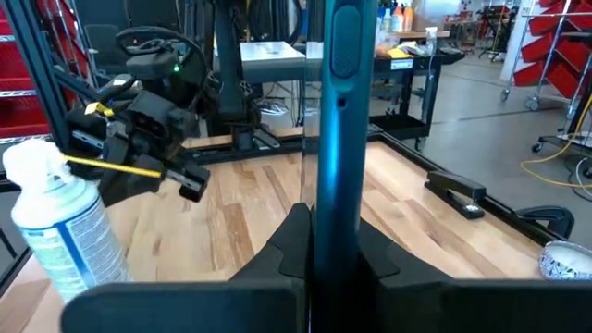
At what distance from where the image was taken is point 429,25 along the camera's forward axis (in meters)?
2.671

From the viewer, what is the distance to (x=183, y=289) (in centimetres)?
3.4

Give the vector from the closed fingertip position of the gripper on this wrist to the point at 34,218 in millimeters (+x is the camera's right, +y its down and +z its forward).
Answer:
(-194, 18, 101)

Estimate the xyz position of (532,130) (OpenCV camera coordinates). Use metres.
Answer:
(2.529, -0.378, 3.165)

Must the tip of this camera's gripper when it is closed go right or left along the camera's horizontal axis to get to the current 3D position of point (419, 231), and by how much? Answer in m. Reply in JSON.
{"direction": "right", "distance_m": 0.191}

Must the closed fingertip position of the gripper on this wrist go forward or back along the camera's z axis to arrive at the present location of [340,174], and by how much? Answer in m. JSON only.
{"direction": "back", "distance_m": 0.044}

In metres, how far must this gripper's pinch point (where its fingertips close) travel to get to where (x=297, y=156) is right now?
0.640

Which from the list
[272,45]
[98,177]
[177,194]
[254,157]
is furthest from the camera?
[272,45]

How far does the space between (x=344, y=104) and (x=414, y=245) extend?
449mm

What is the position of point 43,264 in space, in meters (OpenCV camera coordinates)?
(-0.192, 0.075, 0.229)

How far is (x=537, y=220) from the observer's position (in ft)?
1.580

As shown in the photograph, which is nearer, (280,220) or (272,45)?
(280,220)

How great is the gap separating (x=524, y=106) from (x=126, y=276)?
4.816 m

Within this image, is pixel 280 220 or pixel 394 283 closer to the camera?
pixel 394 283

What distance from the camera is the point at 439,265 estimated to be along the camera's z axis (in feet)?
1.384

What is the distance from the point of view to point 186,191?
398mm

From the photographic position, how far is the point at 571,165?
2481mm

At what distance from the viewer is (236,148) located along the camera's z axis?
75.1cm

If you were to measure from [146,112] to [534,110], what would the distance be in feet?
15.394

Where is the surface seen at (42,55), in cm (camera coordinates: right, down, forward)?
(-46.7, -20.6, 55.2)

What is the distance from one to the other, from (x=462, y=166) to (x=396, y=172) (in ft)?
7.156

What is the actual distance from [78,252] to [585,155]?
3.364 meters

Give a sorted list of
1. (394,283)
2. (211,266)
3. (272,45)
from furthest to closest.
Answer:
(272,45)
(211,266)
(394,283)

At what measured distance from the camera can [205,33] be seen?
19.64 inches

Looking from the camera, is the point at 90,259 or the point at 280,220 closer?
the point at 90,259

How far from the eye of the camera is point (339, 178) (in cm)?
6.5

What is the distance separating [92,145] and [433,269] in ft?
1.390
